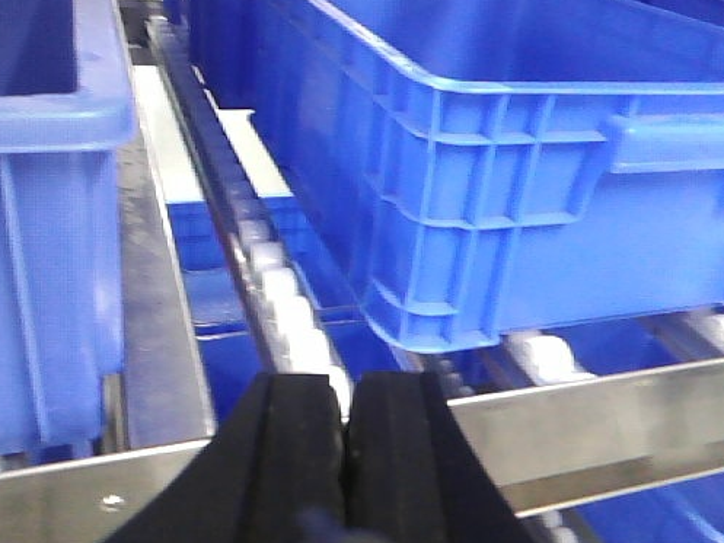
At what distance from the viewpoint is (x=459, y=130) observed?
35.3cm

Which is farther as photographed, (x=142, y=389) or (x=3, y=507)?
(x=142, y=389)

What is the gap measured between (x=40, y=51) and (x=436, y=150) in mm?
416

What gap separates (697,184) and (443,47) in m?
0.393

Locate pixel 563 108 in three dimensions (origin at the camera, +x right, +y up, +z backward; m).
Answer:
(0.100, 0.082, -0.360)

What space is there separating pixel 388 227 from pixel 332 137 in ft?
0.332

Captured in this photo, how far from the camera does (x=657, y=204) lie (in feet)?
1.395

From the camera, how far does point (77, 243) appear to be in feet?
0.871

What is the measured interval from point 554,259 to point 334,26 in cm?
19.6

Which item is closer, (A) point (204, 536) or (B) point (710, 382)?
(A) point (204, 536)

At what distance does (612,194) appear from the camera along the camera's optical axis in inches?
16.00

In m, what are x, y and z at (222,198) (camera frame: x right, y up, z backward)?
(-0.111, 0.058, -0.567)

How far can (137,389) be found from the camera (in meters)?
0.341

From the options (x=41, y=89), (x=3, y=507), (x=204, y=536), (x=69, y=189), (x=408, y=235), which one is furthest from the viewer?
(x=41, y=89)

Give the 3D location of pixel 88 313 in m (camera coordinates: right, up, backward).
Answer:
(-0.109, -0.017, -0.286)

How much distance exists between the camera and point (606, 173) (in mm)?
396

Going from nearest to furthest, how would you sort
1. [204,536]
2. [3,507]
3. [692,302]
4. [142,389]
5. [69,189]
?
[204,536], [69,189], [3,507], [142,389], [692,302]

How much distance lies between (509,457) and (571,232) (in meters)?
0.128

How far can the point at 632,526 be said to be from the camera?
87.8 centimetres

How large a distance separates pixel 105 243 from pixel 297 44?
0.291m

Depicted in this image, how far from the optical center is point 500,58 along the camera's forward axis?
0.775 meters

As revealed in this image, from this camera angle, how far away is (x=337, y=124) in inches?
18.35
